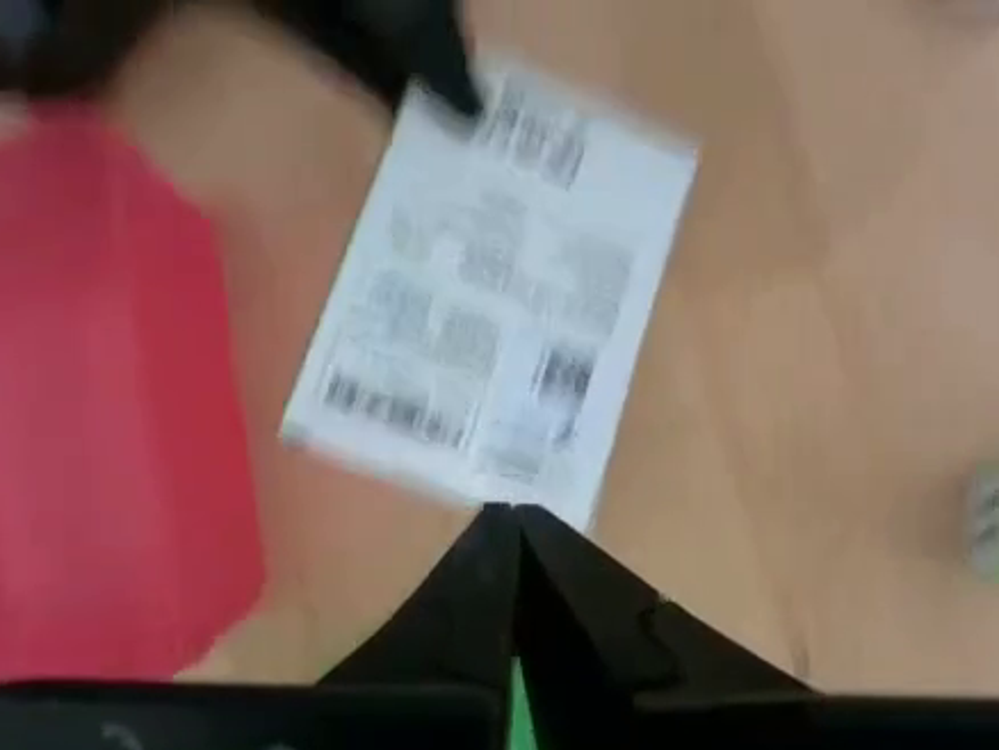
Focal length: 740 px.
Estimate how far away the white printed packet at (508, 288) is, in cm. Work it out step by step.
Actual size ≈ 8.3 cm
Edges: (352, 238), (642, 332)
Apparent size = sqrt((642 - 352)^2 + (332 - 238)^2) = 305 px
Distance = focal length * actual size / apparent size = 740 * 8.3 / 305 = 20.1 cm
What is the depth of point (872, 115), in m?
0.229
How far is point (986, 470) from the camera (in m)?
0.215
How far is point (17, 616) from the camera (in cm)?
31.7
